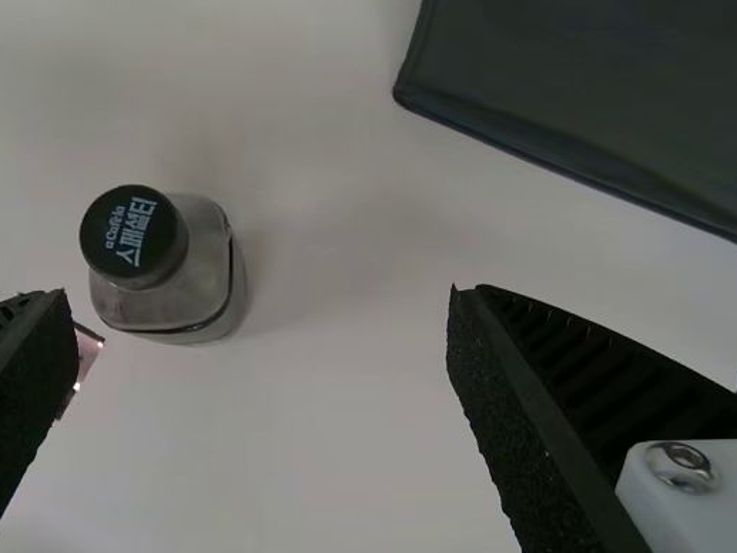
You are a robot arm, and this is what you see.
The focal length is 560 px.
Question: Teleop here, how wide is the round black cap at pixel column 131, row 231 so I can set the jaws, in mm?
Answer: 41 mm

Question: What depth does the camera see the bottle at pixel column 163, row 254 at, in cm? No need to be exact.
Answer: 21 cm

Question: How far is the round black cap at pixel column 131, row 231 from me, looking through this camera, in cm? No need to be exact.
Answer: 22 cm

